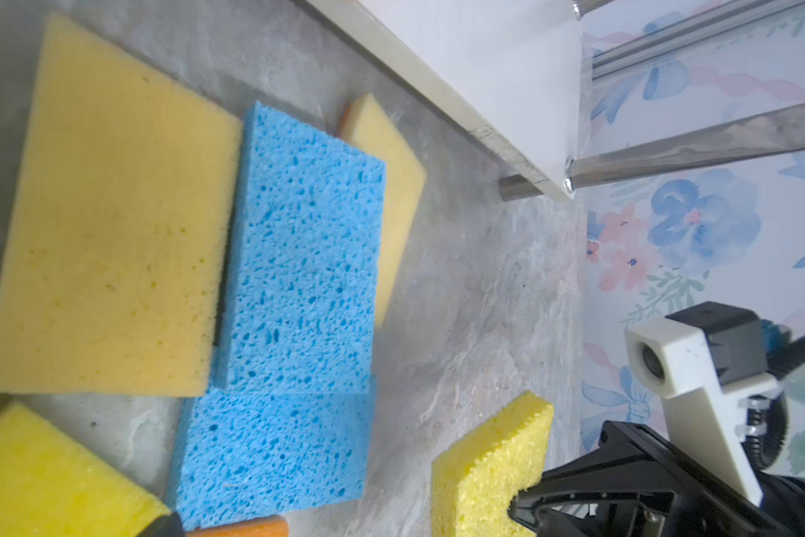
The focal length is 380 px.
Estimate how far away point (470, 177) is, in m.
0.361
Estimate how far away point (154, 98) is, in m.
0.144
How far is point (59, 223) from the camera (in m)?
0.125
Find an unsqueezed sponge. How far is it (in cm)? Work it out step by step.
Pixel: (309, 189)
Edges: (289, 393), (321, 132)
Apparent size = sqrt((321 - 289)^2 + (393 - 132)^2) = 263 px
Physical size ≈ 12.0 cm
Distance = focal length * physical size / apparent size = 380 * 12.0 / 263 = 17.3 cm
